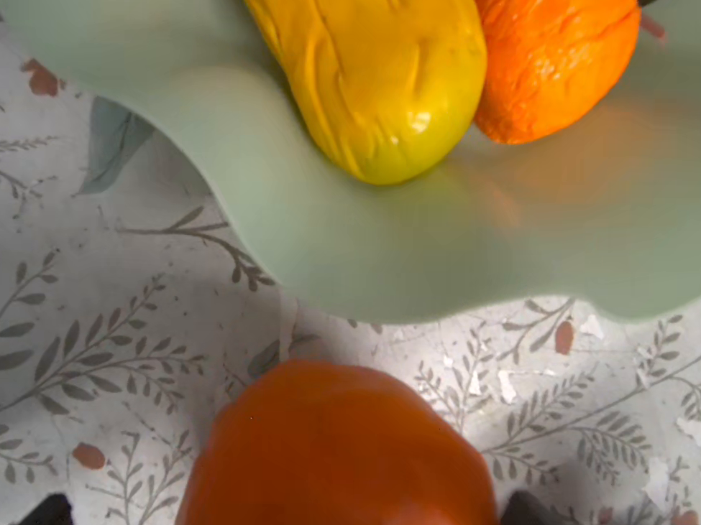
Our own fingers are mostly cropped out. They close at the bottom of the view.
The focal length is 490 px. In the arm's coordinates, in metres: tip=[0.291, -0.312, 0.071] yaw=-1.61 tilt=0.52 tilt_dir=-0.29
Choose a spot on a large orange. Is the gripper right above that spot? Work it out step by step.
Large orange: pixel (335, 521)
Going straight down, the gripper lands at: (281, 523)
Gap right in the image ≈ 0.008 m
Gap up in the image ≈ 0.004 m
Image right, in the arm's axes = (cos(yaw), sin(yaw)) = (cos(-1.61), sin(-1.61)) = (-0.039, -0.999)
Image up, in the arm's axes = (-sin(yaw), cos(yaw)) = (0.999, -0.039)
Move = gap right · image right + gap up · image up = 0.008 · (-0.039, -0.999) + 0.004 · (0.999, -0.039) = (0.004, -0.008) m
Target = tip + move = (0.291, -0.312) + (0.004, -0.008) = (0.295, -0.320) m
Distance to move = √(0.004² + (-0.008)²) = 0.009 m
Lined up (within 0.02 m)? 0.009 < 0.02, so yes
